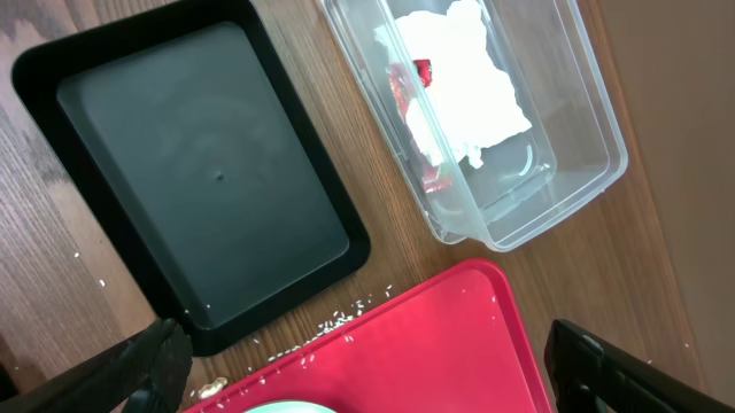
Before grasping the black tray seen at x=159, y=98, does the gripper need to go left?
Yes
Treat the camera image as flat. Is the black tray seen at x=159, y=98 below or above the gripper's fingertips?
Above
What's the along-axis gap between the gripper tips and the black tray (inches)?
10
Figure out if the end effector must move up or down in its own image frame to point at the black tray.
up
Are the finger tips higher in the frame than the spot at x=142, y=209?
No
